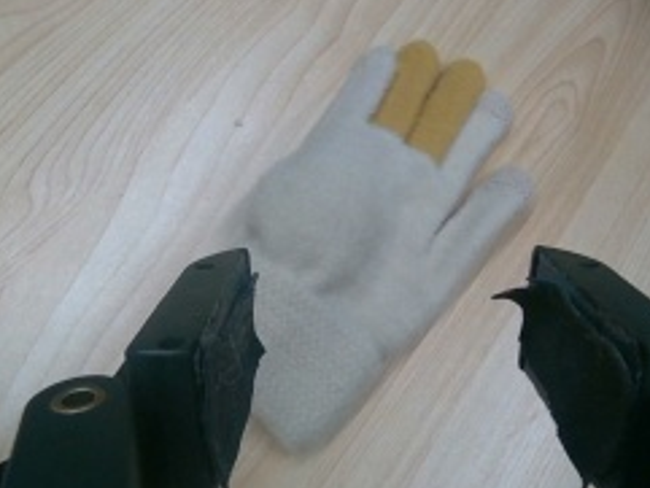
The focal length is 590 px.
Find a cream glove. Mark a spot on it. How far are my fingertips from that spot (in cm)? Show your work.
Where the fingertips would meet: at (376, 279), depth ≈ 10.8 cm
Cream glove: at (357, 225), depth ≈ 23.8 cm
Ahead = object depth - fingertip depth = 23.8 - 10.8 = 13.0 cm
Right of the fingertips ≈ -0.2 cm
Down from the fingertips ≈ -2.8 cm
Straight-line distance = √(ahead² + right² + down²) = √(13.0² + (-0.2)² + (-2.8)²) = 13.3 cm
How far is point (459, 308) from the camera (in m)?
0.26
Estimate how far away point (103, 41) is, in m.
0.28
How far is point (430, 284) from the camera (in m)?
0.25
